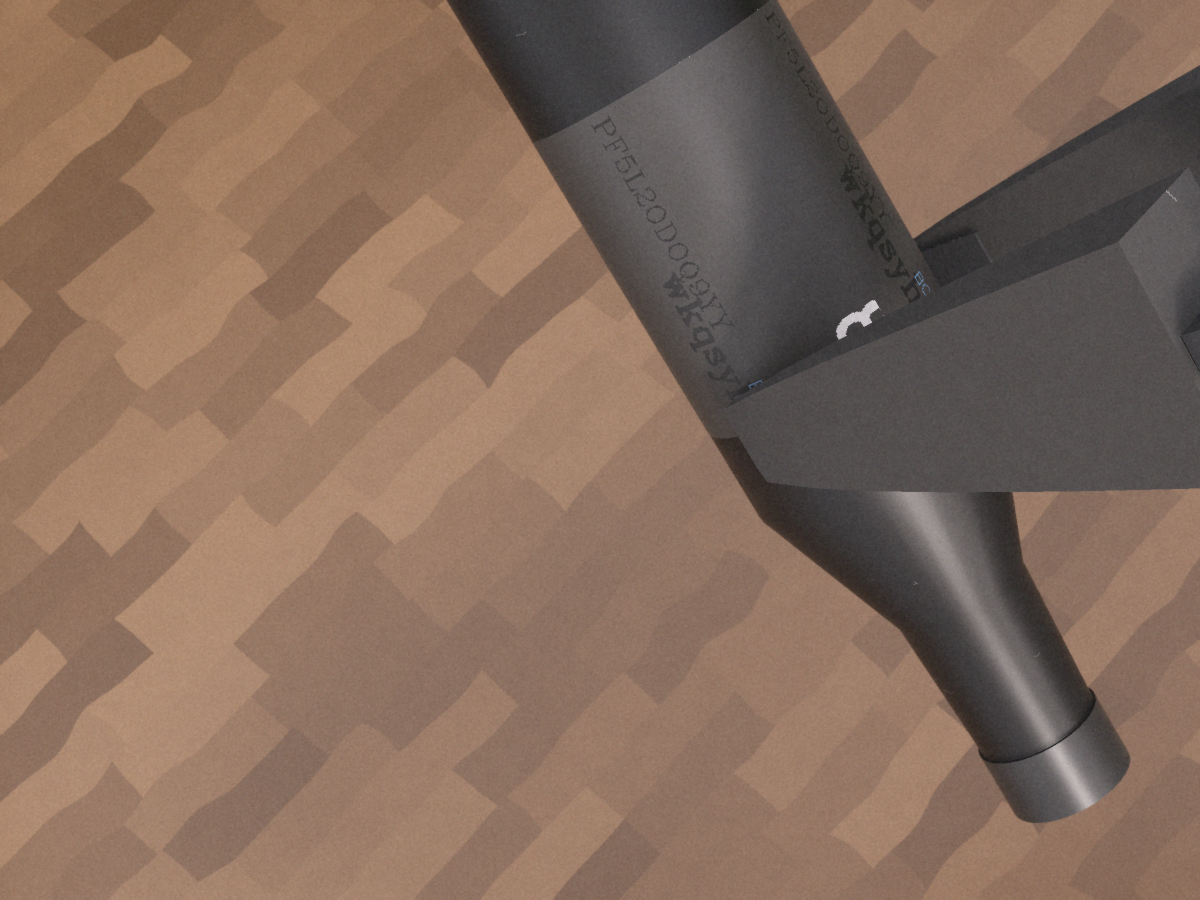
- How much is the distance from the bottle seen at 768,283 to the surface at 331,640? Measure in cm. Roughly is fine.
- 120 centimetres
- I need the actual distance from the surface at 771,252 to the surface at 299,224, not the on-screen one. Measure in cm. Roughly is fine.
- 132 centimetres
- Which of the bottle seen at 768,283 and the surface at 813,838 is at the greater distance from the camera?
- The surface at 813,838
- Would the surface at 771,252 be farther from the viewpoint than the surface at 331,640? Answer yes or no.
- No
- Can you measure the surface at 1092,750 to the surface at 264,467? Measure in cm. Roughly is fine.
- 123 centimetres
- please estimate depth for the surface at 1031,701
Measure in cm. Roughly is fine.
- 46 centimetres
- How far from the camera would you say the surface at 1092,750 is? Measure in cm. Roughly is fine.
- 47 centimetres
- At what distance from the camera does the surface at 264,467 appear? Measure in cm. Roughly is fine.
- 163 centimetres
